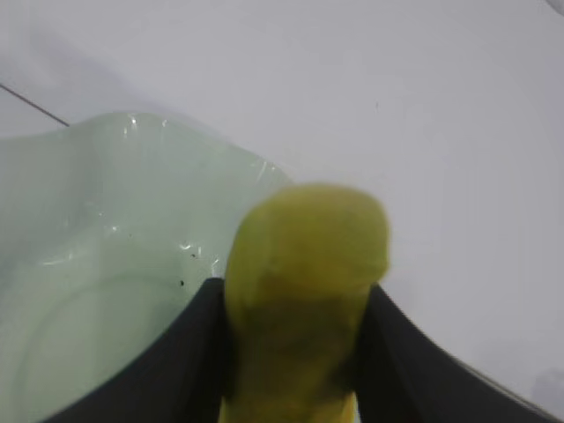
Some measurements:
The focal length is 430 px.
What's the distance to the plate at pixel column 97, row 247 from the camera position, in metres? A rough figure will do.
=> Estimated at 0.21 m.
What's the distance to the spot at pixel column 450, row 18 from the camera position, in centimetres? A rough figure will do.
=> The spot at pixel column 450, row 18 sits about 51 cm away.
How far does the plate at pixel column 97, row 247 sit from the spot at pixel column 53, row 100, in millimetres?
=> That's roughly 87 mm.
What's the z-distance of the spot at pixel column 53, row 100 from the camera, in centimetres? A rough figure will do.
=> I'd estimate 23 cm.
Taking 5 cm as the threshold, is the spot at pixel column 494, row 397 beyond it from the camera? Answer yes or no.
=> yes
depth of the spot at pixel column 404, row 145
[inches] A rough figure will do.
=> I'd say 15 in.
